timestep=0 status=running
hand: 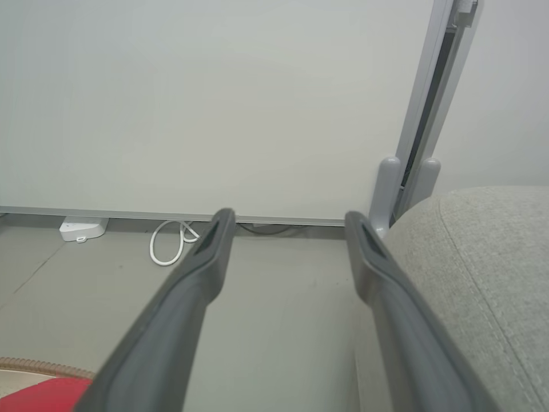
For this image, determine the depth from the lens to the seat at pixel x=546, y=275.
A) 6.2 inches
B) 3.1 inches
A) 6.2 inches
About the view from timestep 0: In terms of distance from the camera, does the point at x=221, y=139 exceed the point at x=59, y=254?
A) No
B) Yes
A) No
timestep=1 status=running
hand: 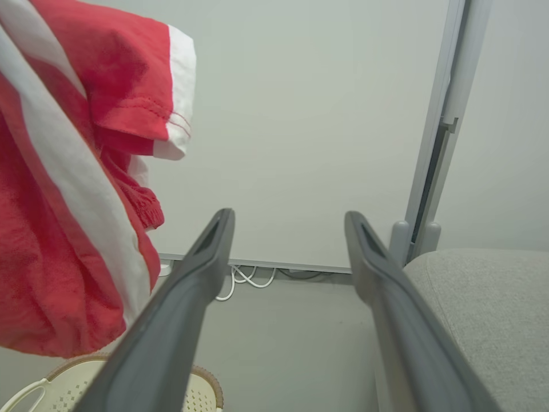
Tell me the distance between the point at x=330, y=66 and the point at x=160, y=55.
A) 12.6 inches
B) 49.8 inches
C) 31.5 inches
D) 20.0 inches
D) 20.0 inches
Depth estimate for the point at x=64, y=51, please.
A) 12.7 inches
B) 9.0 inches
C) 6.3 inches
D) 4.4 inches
D) 4.4 inches
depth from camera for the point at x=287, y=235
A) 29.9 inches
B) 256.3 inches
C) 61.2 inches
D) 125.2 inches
A) 29.9 inches
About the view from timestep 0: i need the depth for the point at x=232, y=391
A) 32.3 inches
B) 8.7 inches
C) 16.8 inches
C) 16.8 inches
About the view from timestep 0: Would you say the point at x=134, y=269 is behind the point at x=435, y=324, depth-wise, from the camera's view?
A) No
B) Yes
B) Yes
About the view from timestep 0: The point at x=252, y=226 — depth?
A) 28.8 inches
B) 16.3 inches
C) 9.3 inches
A) 28.8 inches
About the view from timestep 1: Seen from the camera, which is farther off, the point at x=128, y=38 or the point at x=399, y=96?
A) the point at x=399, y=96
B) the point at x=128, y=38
A) the point at x=399, y=96
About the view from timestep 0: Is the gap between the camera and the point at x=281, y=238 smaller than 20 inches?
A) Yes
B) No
B) No
